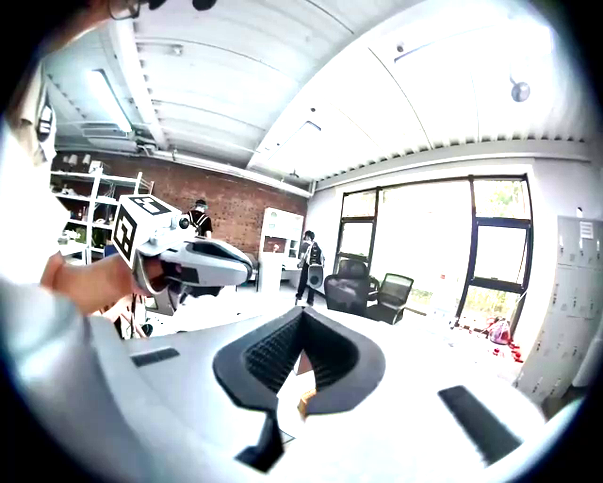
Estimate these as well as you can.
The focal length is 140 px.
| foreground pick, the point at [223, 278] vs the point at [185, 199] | The point at [223, 278] |
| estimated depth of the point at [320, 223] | 3.70 m |
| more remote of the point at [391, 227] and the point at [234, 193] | The point at [234, 193] |
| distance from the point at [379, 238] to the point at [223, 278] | 3.00 m |
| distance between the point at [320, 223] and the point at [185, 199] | 3.28 m |
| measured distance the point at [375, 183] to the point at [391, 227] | 0.95 m |
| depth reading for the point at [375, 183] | 2.61 m |
